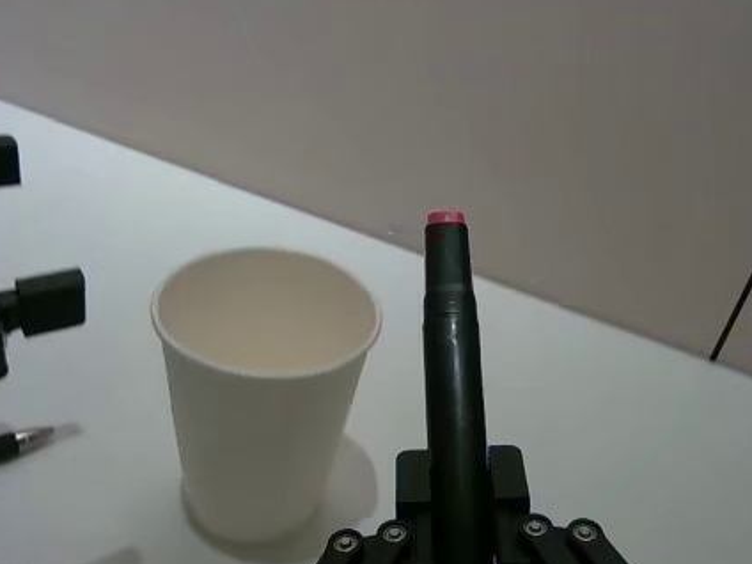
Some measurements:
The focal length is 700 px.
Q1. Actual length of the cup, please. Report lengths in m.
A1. 0.127 m

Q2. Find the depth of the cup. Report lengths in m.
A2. 0.316 m

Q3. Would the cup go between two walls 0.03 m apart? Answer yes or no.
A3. no

